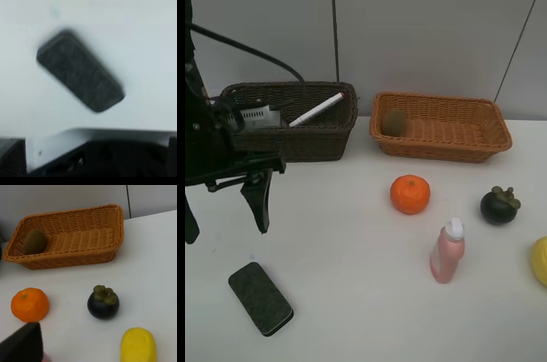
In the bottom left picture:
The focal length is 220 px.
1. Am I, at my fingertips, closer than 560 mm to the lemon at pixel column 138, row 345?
Yes.
